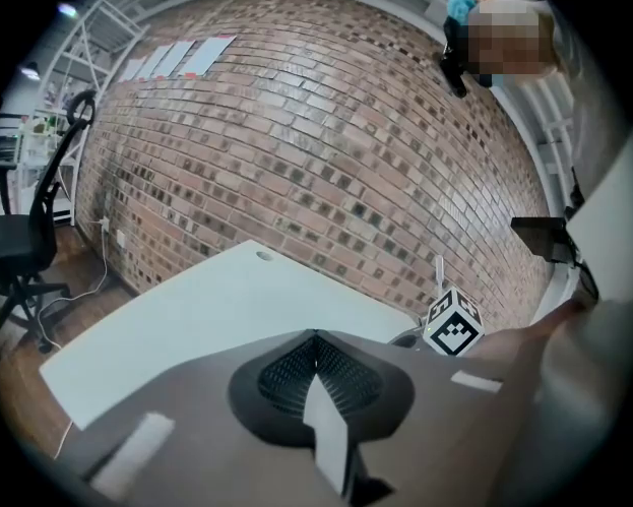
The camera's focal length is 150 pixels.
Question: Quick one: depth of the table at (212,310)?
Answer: Depth: 20.2 cm.

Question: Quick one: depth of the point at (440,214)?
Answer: Depth: 56.3 cm.

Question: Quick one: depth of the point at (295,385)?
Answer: Depth: 7.2 cm.

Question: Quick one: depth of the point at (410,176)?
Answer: Depth: 51.9 cm.

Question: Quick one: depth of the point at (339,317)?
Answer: Depth: 38.1 cm.

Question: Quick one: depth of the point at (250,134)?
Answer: Depth: 45.8 cm.

